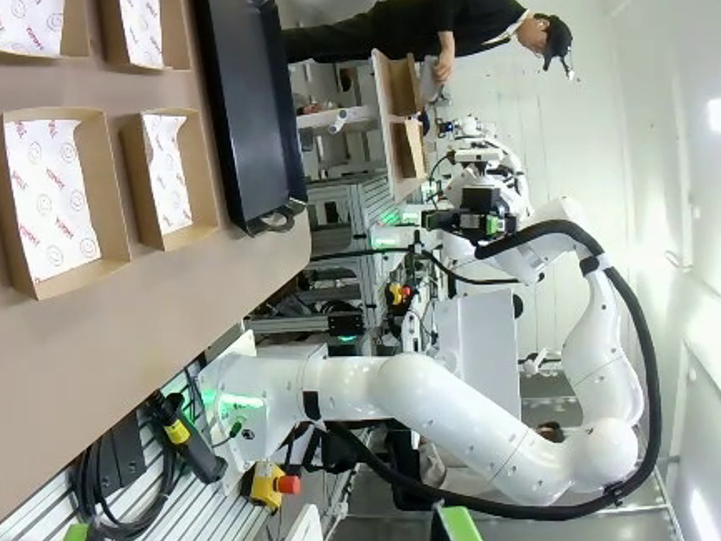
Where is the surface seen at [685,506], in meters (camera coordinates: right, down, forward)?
(2.420, 1.626, 3.732)

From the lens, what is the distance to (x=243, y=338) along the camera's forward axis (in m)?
1.09

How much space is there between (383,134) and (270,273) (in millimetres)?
1543

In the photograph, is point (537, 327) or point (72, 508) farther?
point (537, 327)

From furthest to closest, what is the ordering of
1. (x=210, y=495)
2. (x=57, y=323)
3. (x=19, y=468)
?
1. (x=210, y=495)
2. (x=57, y=323)
3. (x=19, y=468)

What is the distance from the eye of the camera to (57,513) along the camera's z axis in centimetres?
59.7

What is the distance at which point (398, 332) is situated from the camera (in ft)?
9.49

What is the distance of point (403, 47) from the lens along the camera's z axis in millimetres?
2530

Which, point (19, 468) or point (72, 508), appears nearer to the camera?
point (19, 468)

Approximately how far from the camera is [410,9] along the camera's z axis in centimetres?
249.3

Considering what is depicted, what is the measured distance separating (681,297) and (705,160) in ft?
3.63

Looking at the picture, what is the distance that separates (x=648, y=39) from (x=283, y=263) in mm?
4146

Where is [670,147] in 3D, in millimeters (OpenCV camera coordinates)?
(2246, -920, 3934)

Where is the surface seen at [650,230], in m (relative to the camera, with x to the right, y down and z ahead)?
(2.347, -0.362, 4.517)

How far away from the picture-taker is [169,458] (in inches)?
33.17

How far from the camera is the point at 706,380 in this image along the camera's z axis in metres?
3.62

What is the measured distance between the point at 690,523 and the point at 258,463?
12.468 ft

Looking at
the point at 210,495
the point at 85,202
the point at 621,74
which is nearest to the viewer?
the point at 85,202

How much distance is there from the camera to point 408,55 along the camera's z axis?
2.44 metres

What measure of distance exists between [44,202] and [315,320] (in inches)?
88.01

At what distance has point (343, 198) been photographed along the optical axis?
257.3 centimetres

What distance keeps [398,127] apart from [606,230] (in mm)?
2982

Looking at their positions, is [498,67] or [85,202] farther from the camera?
[498,67]
